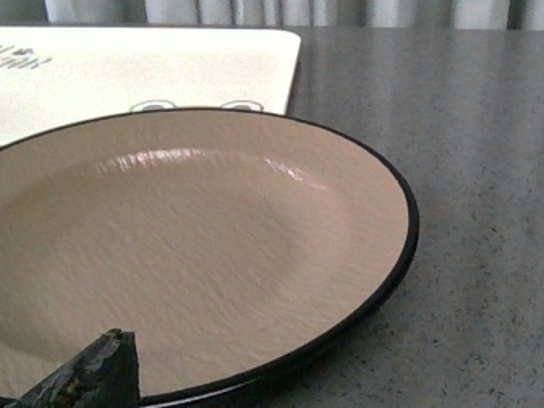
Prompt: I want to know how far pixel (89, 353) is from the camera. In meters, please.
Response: 0.093 meters

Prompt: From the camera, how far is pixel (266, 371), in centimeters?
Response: 20.0 centimeters

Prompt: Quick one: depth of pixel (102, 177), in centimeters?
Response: 34.6 centimeters

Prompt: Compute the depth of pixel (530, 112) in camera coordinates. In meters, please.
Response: 0.490 meters

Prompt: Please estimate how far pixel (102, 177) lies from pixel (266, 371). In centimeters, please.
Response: 18.2 centimeters

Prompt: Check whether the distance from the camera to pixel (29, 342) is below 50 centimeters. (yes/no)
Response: Yes

